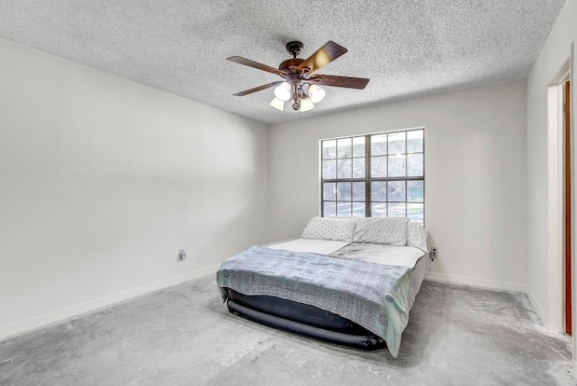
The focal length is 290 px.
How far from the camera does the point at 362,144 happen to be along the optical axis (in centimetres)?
458

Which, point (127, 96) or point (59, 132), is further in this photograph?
point (127, 96)

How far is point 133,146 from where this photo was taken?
340cm

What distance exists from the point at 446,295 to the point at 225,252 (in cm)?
311

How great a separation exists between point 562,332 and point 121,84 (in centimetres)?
487

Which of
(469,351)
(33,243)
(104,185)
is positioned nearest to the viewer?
(469,351)

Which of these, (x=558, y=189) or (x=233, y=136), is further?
(x=233, y=136)

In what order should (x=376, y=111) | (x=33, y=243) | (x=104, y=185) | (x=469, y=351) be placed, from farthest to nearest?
(x=376, y=111) > (x=104, y=185) > (x=33, y=243) > (x=469, y=351)

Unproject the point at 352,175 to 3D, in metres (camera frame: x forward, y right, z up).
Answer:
(4.67, 1.04, 0.28)

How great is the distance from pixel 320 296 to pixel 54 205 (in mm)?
2633

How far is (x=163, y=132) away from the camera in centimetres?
371

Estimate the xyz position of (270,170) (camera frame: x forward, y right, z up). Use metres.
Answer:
(5.48, -0.35, 0.44)

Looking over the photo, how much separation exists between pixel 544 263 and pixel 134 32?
404 cm

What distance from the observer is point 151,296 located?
3.36 m

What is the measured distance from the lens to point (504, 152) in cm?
347

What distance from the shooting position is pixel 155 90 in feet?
11.9

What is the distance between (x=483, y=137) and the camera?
11.7 feet

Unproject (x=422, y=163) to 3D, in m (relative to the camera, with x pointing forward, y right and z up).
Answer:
(4.06, 1.90, 0.42)

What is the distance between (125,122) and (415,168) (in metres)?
3.84

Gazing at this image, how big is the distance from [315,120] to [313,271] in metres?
3.06

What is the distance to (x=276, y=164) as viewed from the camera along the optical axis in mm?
5381

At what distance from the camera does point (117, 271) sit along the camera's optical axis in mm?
3216

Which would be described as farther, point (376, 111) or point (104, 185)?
point (376, 111)
